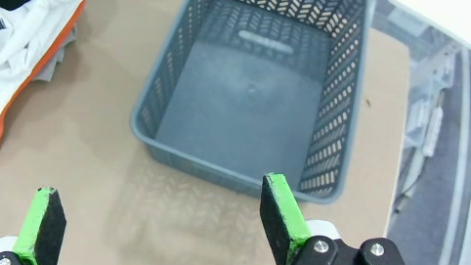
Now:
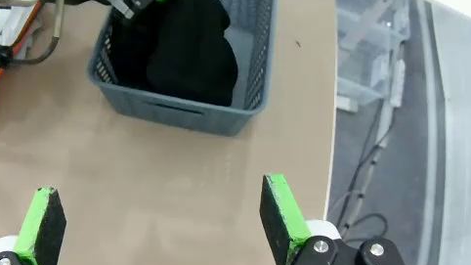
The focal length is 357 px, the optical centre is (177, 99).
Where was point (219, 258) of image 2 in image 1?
out of view
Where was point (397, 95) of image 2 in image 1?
[430, 144]
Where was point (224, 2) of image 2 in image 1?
[292, 41]
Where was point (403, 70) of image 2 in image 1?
[440, 119]
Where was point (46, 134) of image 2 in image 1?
[67, 172]
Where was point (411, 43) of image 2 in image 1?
[452, 91]
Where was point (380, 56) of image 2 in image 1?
[420, 101]
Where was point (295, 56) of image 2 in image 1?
[363, 117]
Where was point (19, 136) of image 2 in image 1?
[35, 168]
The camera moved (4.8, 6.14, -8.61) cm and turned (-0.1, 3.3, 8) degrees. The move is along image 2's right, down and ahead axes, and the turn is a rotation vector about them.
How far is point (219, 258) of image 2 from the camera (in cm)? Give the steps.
In image 1: out of view, so can't triangulate
Estimated depth ≈ 46.1 cm
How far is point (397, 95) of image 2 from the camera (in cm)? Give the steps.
In image 1: (430, 144)
Lens distortion: too large to triangulate
Estimated depth ≈ 146.0 cm
